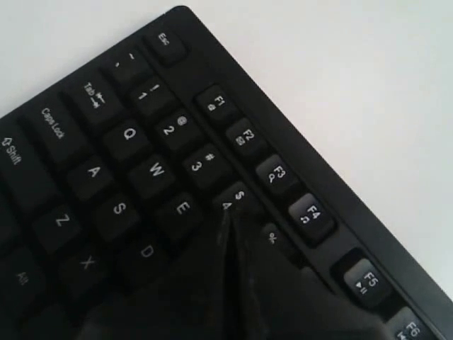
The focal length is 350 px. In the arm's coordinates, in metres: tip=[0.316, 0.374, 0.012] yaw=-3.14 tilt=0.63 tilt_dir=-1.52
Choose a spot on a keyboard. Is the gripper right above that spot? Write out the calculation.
Keyboard: pixel (159, 134)
Spot straight below the gripper: (230, 253)
Error right in the image ≈ -0.029 m
Error up in the image ≈ 0.045 m
Image right, in the arm's axes = (cos(yaw), sin(yaw)) = (cos(-3.14), sin(-3.14)) = (-1.000, -0.002)
Image up, in the arm's axes = (-sin(yaw), cos(yaw)) = (0.002, -1.000)
Move = error right × image right + error up × image up = -0.029 × (-1.000, -0.002) + 0.045 × (0.002, -1.000) = (0.029, -0.045) m
Target = tip + move = (0.316, 0.374) + (0.029, -0.045) = (0.345, 0.329) m
Distance to move = √(0.029² + (-0.045)²) = 0.054 m
Lined up (within 0.02 m)? 0.054 ≥ 0.02, so no
